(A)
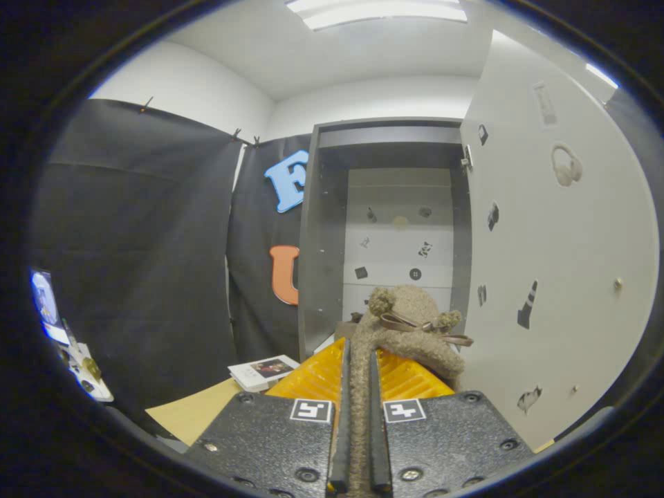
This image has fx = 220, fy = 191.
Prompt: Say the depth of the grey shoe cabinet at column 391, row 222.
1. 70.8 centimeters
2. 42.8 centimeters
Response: 1.

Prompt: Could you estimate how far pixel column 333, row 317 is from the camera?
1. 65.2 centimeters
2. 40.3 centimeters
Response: 1.

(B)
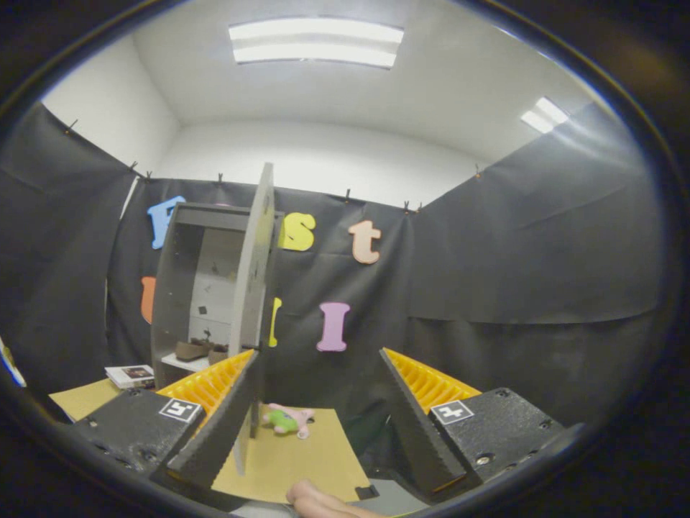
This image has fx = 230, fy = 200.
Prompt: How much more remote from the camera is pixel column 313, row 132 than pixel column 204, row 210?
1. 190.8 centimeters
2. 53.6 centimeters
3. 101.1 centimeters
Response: 3.

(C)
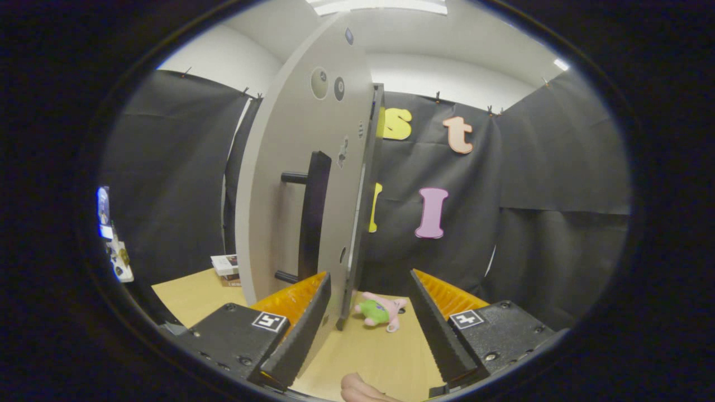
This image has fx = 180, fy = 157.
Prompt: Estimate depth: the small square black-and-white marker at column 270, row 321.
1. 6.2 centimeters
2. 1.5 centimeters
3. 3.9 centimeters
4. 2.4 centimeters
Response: 1.

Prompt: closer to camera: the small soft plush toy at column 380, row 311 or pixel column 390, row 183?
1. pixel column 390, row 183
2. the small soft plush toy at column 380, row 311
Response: 2.

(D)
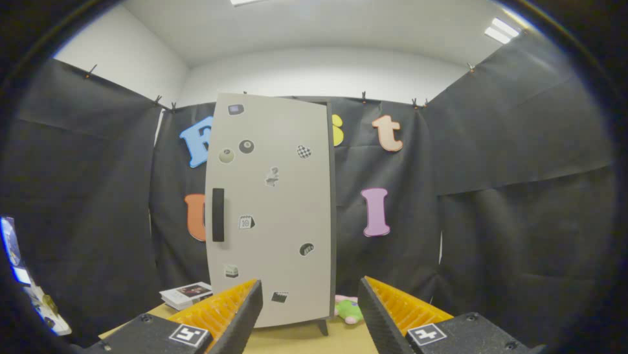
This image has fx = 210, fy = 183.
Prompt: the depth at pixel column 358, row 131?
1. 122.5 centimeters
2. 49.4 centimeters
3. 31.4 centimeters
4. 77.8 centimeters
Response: 1.

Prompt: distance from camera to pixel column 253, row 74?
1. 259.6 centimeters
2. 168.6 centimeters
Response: 2.

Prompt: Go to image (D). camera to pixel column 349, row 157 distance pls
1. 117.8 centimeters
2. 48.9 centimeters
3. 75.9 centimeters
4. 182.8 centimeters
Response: 1.

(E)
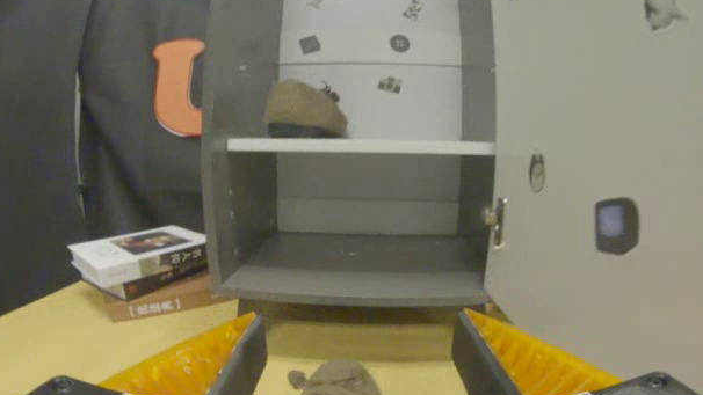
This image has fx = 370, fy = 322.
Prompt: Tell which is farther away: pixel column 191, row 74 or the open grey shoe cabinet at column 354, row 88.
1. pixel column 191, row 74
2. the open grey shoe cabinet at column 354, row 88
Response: 1.

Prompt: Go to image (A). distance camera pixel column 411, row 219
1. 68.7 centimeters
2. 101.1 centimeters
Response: 1.

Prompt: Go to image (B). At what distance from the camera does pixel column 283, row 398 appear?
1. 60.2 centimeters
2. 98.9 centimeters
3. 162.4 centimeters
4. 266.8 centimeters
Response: 2.

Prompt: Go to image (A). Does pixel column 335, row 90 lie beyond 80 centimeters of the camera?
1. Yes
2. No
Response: 1.

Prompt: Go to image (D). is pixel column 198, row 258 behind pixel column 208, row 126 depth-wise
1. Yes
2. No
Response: 2.

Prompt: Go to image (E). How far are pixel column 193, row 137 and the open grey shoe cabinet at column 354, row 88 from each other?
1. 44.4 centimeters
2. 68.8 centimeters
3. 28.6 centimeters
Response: 1.

